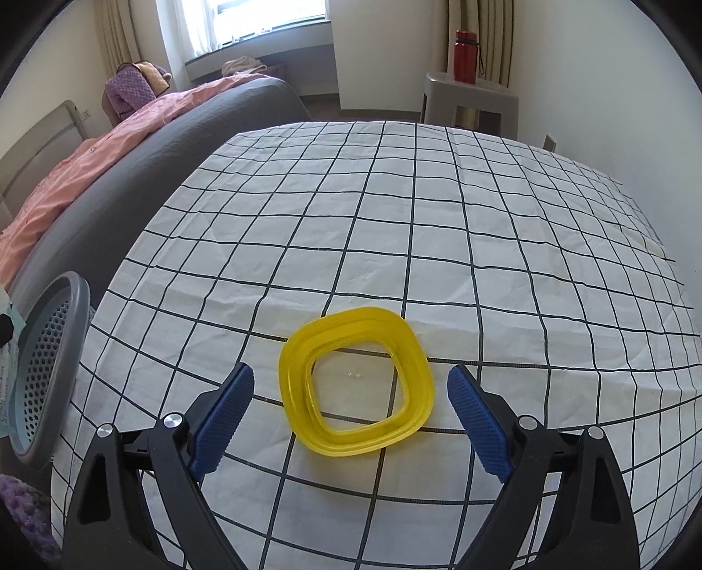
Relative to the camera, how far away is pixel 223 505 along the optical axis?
99 mm

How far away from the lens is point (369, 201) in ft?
0.755

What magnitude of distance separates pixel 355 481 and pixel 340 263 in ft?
0.457

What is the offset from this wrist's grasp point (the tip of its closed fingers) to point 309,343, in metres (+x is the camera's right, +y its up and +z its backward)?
(-0.023, 0.010, -0.010)

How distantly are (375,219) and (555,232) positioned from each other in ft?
0.571

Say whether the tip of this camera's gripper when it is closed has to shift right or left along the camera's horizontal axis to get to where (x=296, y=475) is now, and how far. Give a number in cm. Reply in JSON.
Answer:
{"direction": "left", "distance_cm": 2.8}

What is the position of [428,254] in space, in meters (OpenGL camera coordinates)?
(0.056, 0.028, -0.188)

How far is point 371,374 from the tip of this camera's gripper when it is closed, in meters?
0.017

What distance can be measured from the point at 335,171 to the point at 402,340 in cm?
21.2

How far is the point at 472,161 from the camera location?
0.274m

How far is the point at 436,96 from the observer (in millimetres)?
581

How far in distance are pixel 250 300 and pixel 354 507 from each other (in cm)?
14.3

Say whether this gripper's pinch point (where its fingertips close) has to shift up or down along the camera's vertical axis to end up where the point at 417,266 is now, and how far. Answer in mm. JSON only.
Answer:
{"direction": "up", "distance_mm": 55}

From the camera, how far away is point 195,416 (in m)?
0.068

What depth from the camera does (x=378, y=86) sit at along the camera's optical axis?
1343mm

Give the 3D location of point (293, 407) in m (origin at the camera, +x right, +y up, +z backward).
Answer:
(-0.028, -0.056, -0.122)

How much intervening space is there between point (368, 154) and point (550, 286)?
24.1cm

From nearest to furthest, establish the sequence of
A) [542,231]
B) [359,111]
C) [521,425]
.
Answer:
[521,425] < [542,231] < [359,111]

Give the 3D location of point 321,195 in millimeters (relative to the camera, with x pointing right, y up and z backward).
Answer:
(-28, 93, -243)

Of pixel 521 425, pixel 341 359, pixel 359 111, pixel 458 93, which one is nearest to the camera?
pixel 521 425

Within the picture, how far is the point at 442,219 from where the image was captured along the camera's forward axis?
21.1cm

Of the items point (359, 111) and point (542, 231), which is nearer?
point (542, 231)

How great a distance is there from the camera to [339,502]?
102mm

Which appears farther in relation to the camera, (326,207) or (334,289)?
(326,207)

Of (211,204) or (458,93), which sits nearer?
(211,204)

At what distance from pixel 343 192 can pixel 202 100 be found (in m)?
0.751

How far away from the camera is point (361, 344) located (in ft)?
0.494
